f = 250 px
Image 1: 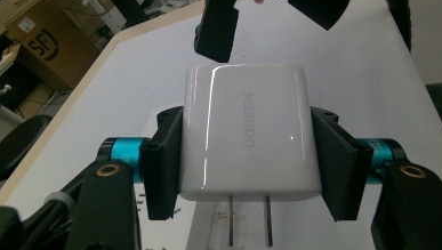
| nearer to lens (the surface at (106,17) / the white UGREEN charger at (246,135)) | The white UGREEN charger at (246,135). |
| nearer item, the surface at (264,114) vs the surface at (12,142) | The surface at (264,114). |
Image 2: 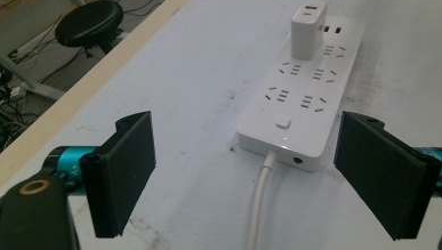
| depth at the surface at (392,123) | 25.1 centimetres. |
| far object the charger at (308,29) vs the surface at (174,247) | The charger at (308,29). |
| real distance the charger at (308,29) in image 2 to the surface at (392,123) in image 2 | 13.0 centimetres. |
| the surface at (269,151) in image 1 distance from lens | 8.7 centimetres. |
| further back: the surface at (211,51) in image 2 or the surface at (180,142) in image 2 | The surface at (211,51) in image 2. |
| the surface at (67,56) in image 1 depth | 274.5 centimetres. |
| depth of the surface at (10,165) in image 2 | 34.6 centimetres. |
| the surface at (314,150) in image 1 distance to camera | 8.8 centimetres. |
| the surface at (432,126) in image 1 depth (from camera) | 17.6 centimetres. |
